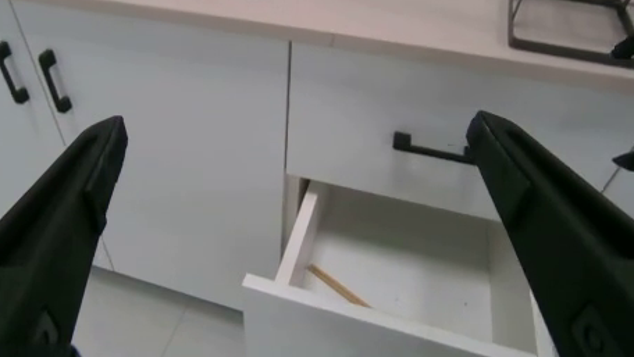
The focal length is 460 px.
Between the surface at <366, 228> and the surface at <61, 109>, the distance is 534 mm.
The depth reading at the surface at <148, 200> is 769 mm.
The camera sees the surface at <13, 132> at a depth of 729 mm.
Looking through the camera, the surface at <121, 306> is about 1013 mm away.
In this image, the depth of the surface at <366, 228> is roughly 824 mm.
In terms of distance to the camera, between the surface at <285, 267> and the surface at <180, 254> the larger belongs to the surface at <180, 254>.
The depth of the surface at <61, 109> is 638 mm.
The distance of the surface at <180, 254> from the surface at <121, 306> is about 278 mm.
